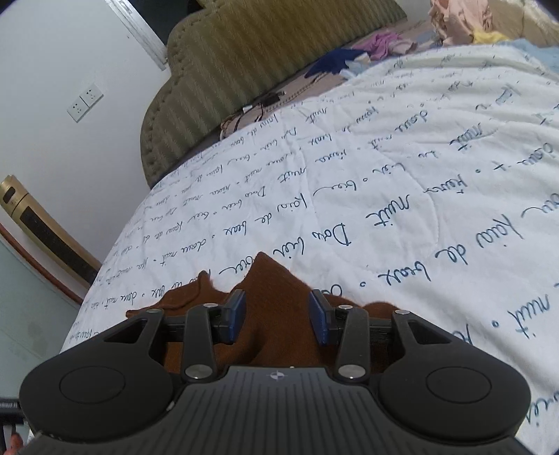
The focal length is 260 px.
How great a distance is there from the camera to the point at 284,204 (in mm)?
308

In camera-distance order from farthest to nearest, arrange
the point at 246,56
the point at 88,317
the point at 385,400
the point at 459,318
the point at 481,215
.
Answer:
the point at 246,56 → the point at 88,317 → the point at 481,215 → the point at 459,318 → the point at 385,400

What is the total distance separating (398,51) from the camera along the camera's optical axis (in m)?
0.67

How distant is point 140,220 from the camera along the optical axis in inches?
22.03

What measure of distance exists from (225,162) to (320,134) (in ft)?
0.67

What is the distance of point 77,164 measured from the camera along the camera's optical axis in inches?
35.40

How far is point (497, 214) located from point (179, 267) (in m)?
0.36

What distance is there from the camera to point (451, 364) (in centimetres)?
5.2

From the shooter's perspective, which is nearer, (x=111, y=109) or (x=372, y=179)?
(x=372, y=179)

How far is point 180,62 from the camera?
0.92 m

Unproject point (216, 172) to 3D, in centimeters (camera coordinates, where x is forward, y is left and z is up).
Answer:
(49.0, 11.5, 12.0)

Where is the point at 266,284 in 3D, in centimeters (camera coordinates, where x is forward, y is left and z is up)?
(20.1, 0.7, -3.9)

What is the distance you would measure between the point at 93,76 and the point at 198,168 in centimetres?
88.6

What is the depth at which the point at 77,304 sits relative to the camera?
1.06 meters

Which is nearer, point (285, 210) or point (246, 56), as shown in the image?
point (285, 210)

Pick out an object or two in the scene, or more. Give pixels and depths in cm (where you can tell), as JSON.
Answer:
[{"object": "brown garment", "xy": [276, 301], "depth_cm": 18.7}, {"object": "olive striped headboard", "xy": [262, 60], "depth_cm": 105.9}, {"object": "gold appliance", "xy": [42, 224]}]

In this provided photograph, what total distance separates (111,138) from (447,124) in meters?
1.21

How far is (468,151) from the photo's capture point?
0.20 meters
